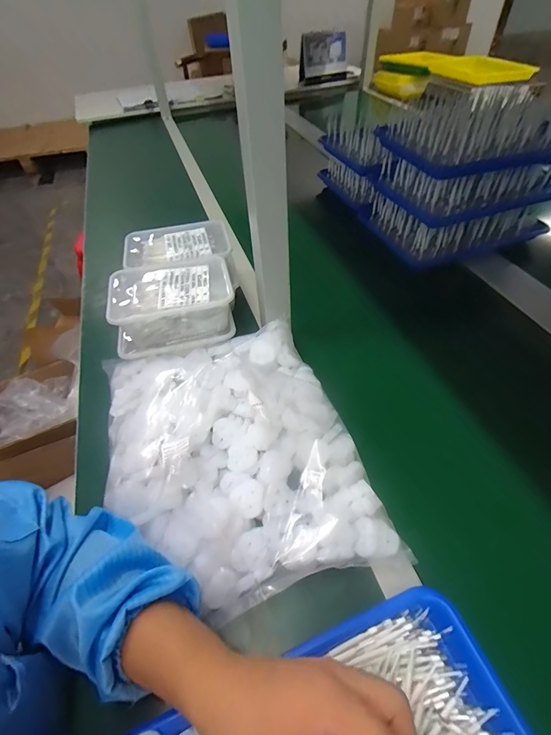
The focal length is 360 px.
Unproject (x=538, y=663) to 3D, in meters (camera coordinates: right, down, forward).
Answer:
(0.405, 0.456, 0.558)

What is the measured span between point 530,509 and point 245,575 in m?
0.582

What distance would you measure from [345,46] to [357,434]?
173.5 cm

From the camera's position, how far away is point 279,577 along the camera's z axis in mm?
347

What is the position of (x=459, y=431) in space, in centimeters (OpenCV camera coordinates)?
(37.0, 12.8, 73.0)

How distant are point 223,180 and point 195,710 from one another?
134.4cm

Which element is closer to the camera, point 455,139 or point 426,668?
point 426,668

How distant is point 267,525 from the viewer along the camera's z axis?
14.93 inches

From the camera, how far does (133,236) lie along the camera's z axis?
594 mm

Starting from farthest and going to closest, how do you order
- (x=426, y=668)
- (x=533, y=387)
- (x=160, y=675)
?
1. (x=533, y=387)
2. (x=426, y=668)
3. (x=160, y=675)

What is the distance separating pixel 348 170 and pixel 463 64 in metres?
1.007

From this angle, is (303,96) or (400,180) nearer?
(400,180)

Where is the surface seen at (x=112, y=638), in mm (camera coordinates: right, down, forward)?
(-121, 201, 268)

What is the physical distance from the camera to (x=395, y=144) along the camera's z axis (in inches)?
28.51

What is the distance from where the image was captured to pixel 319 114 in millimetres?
1739

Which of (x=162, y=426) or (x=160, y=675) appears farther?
(x=162, y=426)

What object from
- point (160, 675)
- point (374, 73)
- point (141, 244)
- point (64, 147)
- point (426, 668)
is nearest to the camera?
point (160, 675)

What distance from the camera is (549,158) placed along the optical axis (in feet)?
2.095

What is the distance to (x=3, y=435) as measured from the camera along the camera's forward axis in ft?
2.448

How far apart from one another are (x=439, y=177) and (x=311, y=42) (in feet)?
4.451

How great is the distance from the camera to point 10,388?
0.792 m

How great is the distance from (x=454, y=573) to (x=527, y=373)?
0.399 meters

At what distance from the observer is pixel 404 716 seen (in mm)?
242
